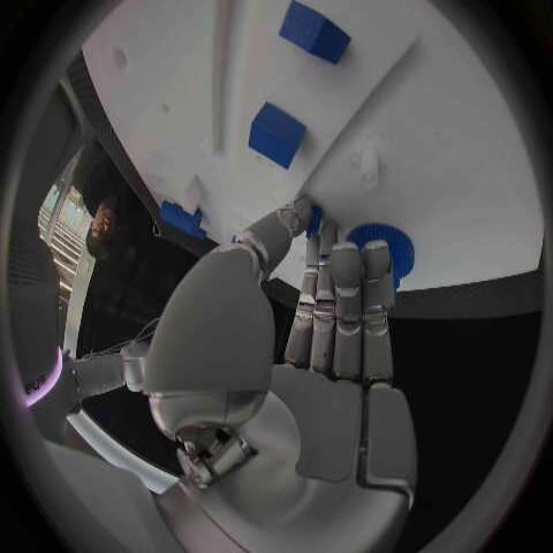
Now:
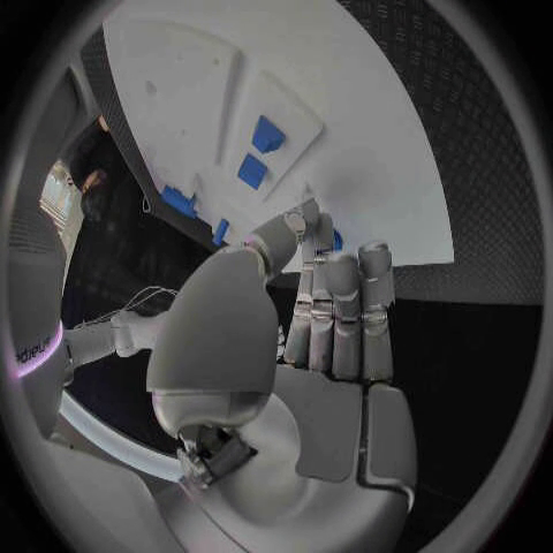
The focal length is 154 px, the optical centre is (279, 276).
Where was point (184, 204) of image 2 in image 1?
[188, 222]
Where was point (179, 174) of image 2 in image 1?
[174, 181]
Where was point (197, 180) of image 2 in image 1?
[198, 186]
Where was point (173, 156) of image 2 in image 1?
[162, 154]
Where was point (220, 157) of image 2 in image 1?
[222, 138]
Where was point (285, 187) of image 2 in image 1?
[329, 170]
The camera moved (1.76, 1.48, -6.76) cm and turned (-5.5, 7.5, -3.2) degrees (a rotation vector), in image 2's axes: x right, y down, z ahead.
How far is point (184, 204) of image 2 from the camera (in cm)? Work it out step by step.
In image 1: (188, 222)
Lens distortion: too large to triangulate
Estimated depth ≈ 23.5 cm
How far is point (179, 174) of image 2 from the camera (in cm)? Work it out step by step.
In image 1: (174, 181)
Lens distortion: too large to triangulate
Estimated depth ≈ 18.1 cm
